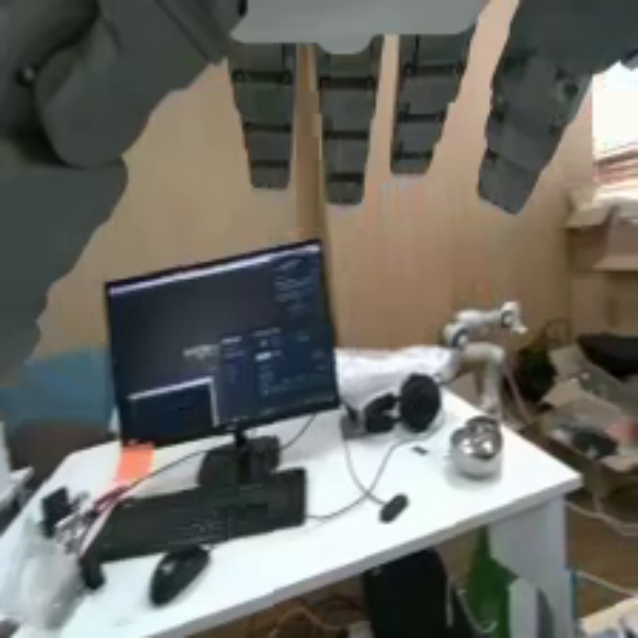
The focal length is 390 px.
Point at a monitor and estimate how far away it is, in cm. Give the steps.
Position in the image: (237, 343)
Opposite edges: (113, 363), (332, 327)
Span in the image = √((332 − 113)² + (363 − 327)²) = 222 px
Real span ≈ 53.7 cm
Distance = focal length × real span / span in the image = 390 × 53.7 / 222 = 94.3 cm
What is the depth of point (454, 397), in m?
1.14
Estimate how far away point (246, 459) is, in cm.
97.8
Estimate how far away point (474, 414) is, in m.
1.03
